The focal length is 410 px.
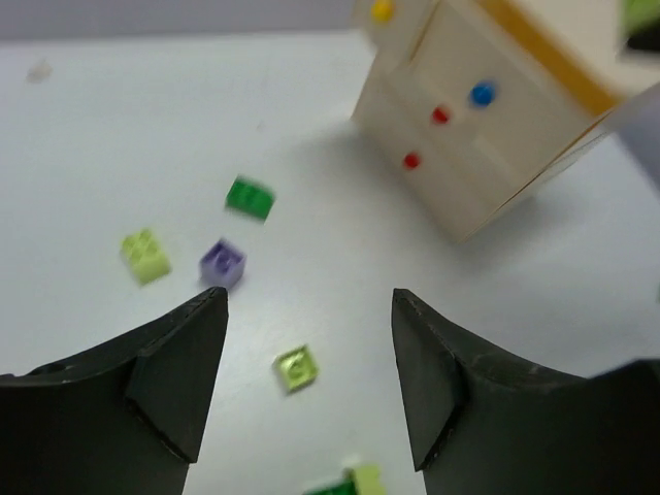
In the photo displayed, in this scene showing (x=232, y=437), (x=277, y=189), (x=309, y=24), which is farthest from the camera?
(x=309, y=24)

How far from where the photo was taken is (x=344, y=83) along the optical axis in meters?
0.58

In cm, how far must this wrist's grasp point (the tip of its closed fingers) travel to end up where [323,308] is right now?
28.2

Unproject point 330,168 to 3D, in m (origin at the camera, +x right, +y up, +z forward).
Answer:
(0.010, 0.104, 0.508)

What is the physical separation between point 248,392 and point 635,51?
1.250ft

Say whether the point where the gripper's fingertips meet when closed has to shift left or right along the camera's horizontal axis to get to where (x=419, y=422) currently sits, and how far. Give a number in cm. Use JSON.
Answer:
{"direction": "right", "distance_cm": 3.1}

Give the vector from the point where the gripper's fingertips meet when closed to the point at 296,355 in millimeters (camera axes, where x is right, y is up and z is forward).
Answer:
(-19, -83, 238)

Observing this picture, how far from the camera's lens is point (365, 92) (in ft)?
1.67

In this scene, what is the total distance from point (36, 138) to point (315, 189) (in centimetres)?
31.1

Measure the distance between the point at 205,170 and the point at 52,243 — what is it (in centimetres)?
17.3

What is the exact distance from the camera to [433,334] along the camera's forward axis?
9.7 centimetres

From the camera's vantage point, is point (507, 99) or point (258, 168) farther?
point (258, 168)

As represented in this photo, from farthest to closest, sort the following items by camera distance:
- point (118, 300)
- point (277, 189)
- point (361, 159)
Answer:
point (361, 159)
point (277, 189)
point (118, 300)

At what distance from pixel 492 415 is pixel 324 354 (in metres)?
0.35

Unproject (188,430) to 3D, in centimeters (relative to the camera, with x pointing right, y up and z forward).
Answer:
(-3.6, -4.9, 10.9)

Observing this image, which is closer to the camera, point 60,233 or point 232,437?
point 232,437

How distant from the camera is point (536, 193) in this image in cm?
57.4

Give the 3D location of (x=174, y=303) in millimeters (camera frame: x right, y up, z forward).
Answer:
(-144, -51, 395)

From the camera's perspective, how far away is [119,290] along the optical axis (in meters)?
0.39

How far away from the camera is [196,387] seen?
0.379 ft

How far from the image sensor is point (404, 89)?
1.482 ft

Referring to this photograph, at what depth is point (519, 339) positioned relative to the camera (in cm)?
46.5

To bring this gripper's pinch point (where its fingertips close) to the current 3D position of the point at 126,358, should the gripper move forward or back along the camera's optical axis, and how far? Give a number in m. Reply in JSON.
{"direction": "back", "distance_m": 0.068}

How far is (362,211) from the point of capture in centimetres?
49.1

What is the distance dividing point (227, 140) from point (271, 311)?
0.22 m

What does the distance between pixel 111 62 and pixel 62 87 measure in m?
0.07

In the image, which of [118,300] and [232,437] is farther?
[118,300]
